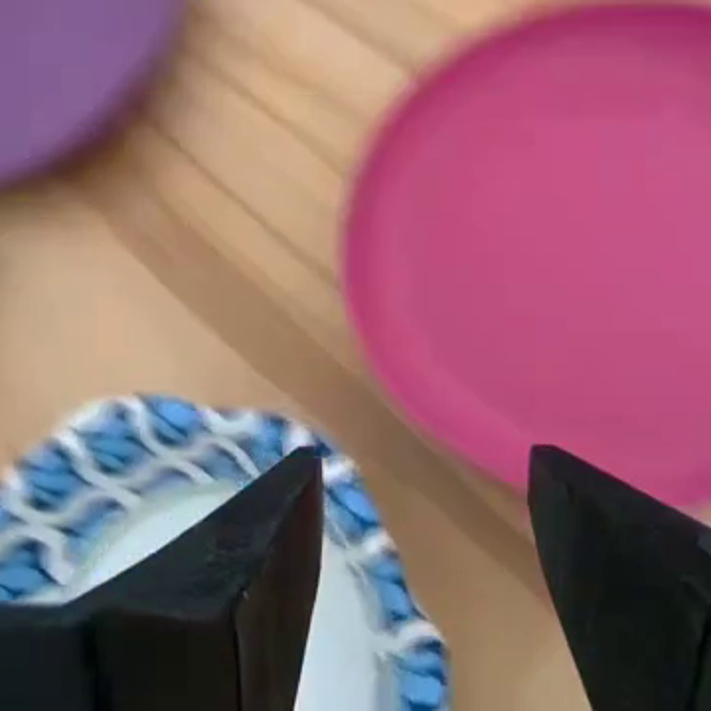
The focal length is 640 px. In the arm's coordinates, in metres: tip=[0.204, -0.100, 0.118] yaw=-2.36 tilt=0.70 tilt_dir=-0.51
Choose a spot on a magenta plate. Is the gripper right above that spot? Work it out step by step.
Magenta plate: at (642, 230)
Going straight down, the gripper lands at: (486, 518)
Gap right in the image ≈ 0.066 m
Gap up in the image ≈ 0.108 m
Image right, in the arm's axes = (cos(yaw), sin(yaw)) = (cos(-2.36), sin(-2.36)) = (-0.710, -0.704)
Image up, in the arm's axes = (-sin(yaw), cos(yaw)) = (0.704, -0.710)
Move = gap right * image right + gap up * image up = 0.066 * (-0.710, -0.704) + 0.108 * (0.704, -0.710) = (0.029, -0.123) m
Goal = tip + move = (0.204, -0.100) + (0.029, -0.123) = (0.233, -0.223) m
Length of the move = sqrt(0.029^2 + (-0.123)^2) = 0.126 m
Lined up (within 0.02 m)? 0.126 >= 0.02, so no
